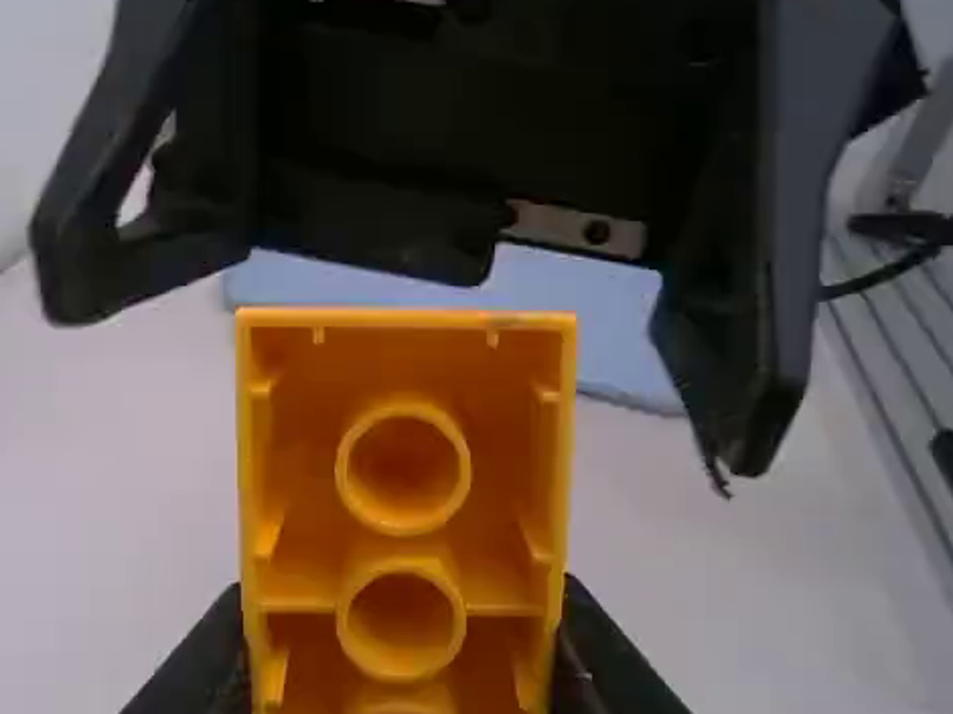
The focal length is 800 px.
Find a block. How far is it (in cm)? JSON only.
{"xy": [406, 433], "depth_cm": 8.3}
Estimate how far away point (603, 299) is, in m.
0.67
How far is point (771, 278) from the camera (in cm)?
8.9
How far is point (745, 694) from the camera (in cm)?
39.4
